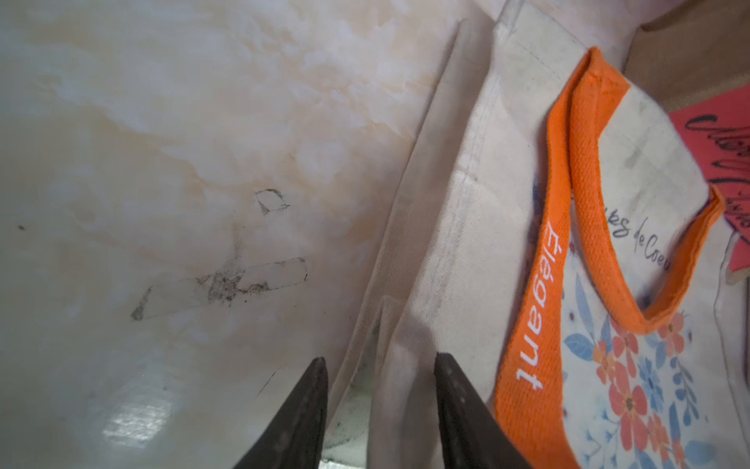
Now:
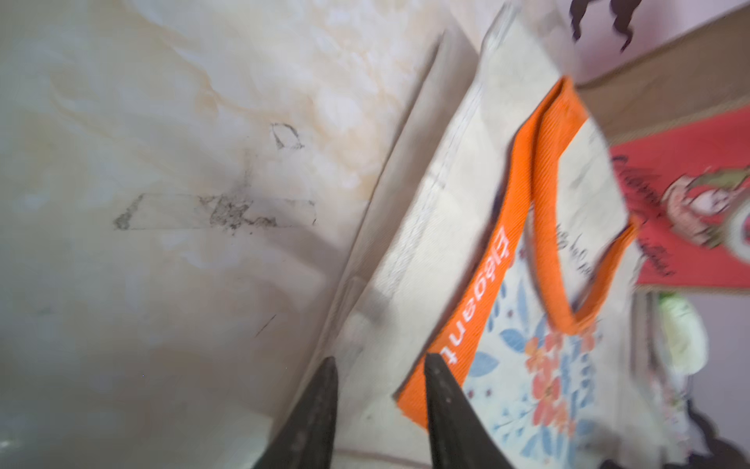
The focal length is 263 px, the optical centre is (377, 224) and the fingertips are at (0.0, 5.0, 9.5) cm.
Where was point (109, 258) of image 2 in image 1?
[130, 345]
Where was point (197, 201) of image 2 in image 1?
[195, 282]
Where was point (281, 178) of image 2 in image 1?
[269, 243]
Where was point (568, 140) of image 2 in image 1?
[609, 114]
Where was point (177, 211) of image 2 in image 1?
[179, 295]
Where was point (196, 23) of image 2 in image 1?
[176, 120]
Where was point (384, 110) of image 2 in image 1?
[374, 141]
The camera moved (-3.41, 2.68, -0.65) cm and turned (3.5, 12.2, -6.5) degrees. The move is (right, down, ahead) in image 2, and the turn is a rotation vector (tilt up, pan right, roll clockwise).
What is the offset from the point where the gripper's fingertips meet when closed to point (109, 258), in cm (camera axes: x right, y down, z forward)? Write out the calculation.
Match in image 1: (130, 345)
Lens distortion: small
Without the rotation = (130, 345) rotated by (-3.5, -12.2, 6.5) degrees = (-36, 362)
Disparity in x = -36 - 109 = -145 px
Pixels from centre = -36 - 377 = -413 px
Depth = (focal length · move right - pixels from centre · move ahead) / disparity = (263 · (-3.41) - (-413) · (-0.65)) / (-145) = (-896.83 - 268.45) / (-145) = -1165.28 / (-145) = 8.0 cm
Right of the camera = (x - centre x) · depth / focal length = (109 - 377) · 8.0 / 263 = -8.2 cm
Down from the camera = (y - centre y) · depth / focal length = (258 - 224) · 8.0 / 263 = 1.0 cm
From the fingertips = (right, down, depth) - fingertips = (-8.2, 1.0, 8.0) - (0.0, 5.0, 9.5) = (-8.2, -4.0, -1.5) cm
Would the fingertips close on that exact spot? no
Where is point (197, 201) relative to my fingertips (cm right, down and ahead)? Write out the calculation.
Match in image 1: (195, 282)
Lens distortion: small
Without the rotation = (195, 282) rotated by (-3.5, -12.2, 6.5) degrees = (84, 284)
Disparity in x = 84 - 197 = -113 px
Pixels from centre = 84 - 377 = -293 px
Depth = (focal length · move right - pixels from centre · move ahead) / disparity = (263 · (-3.41) - (-293) · (-0.65)) / (-113) = (-896.83 - 190.45) / (-113) = -1087.28 / (-113) = 9.6 cm
Right of the camera = (x - centre x) · depth / focal length = (197 - 377) · 9.6 / 263 = -6.6 cm
Down from the camera = (y - centre y) · depth / focal length = (201 - 224) · 9.6 / 263 = -0.8 cm
From the fingertips = (right, down, depth) - fingertips = (-6.6, -0.8, 9.6) - (0.0, 5.0, 9.5) = (-6.6, -5.8, 0.1) cm
Would the fingertips close on that exact spot? no
